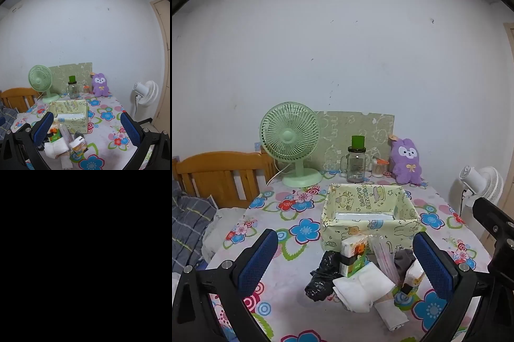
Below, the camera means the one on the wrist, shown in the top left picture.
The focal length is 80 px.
Distance, the white floor fan @ (146, 93) to the box @ (73, 112), in inches? Just the number.
=> 27.1
Distance, the surface at (131, 93) to the surface at (70, 42), in inches? Just the number.
=> 33.6
Distance, the surface at (83, 101) to the surface at (59, 63), in inches? Just the number.
=> 19.1
Distance, the surface at (67, 45) to the surface at (121, 129), in inches? Just the number.
=> 29.9
Depth estimate for the white floor fan @ (146, 93), please. (Unit: inches) Just the number.
=> 24.0
Which of the surface at (131, 93) and the box @ (73, 112) is the camera farther from?
=> surface at (131, 93)
Checking: how far is the surface at (48, 124) from my camera right now, in inches? Just the number.
=> 3.3
